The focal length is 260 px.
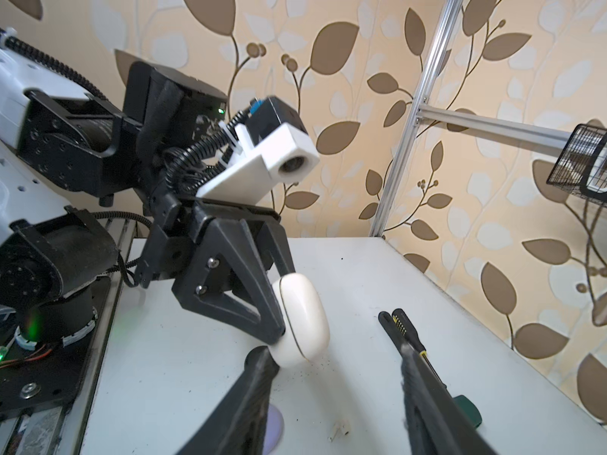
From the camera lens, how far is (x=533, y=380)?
447mm

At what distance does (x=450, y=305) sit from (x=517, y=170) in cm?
33.8

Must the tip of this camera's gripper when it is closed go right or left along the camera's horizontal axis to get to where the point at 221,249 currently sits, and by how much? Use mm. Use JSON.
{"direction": "left", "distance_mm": 66}

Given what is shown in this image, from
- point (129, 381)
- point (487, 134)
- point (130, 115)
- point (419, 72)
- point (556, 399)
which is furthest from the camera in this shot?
point (419, 72)

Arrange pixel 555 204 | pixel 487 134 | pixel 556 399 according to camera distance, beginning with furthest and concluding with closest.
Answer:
pixel 487 134 > pixel 555 204 > pixel 556 399

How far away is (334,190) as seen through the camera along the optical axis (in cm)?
80.4

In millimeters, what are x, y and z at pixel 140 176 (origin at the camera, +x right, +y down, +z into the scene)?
(-154, -46, 265)

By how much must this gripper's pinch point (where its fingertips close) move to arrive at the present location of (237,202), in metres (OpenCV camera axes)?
(-0.065, -0.069, 0.123)

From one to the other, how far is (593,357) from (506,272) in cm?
19.4

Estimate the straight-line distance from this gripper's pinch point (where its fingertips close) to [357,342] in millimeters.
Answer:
398

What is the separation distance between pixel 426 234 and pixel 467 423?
77.0 centimetres

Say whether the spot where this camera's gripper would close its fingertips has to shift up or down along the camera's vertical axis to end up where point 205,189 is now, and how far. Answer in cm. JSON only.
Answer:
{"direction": "up", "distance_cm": 7.6}

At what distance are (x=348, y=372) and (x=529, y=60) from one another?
738 mm

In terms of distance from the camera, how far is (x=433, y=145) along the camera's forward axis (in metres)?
0.742

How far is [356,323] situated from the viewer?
0.494 metres

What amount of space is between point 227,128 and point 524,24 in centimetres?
76.1

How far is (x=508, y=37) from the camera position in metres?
0.561

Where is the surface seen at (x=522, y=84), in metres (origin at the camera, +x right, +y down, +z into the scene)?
(0.513, -0.312, 0.533)

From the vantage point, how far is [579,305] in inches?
16.94

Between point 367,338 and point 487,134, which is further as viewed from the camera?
point 487,134

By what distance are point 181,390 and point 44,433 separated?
0.114m

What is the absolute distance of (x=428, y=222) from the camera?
29.28 inches

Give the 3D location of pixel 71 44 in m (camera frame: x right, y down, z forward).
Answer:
(-0.400, -0.299, 0.491)

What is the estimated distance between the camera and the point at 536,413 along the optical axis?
1.273 ft

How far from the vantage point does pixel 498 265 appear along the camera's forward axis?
56.3 centimetres

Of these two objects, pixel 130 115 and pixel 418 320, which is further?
pixel 418 320

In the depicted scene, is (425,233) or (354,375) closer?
(354,375)
